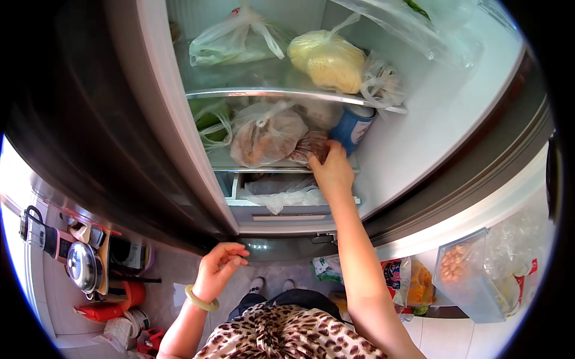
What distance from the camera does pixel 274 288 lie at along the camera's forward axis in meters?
1.237

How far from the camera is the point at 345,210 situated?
12.96 inches

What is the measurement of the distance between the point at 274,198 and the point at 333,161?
14.9 centimetres

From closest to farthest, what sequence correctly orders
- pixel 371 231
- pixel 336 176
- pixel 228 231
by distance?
1. pixel 336 176
2. pixel 371 231
3. pixel 228 231

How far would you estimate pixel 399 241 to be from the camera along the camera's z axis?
318 millimetres

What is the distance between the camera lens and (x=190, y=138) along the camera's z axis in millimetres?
164

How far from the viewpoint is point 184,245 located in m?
0.277

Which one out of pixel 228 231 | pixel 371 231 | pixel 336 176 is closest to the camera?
pixel 336 176

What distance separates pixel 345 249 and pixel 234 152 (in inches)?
12.25

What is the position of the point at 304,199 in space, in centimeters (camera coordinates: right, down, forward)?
(5.6, 4.7, 41.4)

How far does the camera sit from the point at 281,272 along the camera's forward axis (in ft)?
4.110

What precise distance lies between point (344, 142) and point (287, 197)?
0.609ft

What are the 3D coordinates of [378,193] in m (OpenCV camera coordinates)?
(0.236, 0.036, 0.393)

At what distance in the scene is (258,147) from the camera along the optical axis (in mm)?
414

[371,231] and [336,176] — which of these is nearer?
[336,176]

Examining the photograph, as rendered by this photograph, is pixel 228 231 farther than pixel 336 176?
Yes

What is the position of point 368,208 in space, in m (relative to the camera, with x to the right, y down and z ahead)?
(0.227, 0.077, 0.428)

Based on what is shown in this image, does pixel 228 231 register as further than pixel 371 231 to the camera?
Yes

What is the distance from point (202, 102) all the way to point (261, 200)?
11.21 inches

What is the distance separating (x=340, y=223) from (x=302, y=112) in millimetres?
322

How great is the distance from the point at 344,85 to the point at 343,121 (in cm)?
15.5

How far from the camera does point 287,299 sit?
1.437 ft

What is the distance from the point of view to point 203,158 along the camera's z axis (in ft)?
0.676
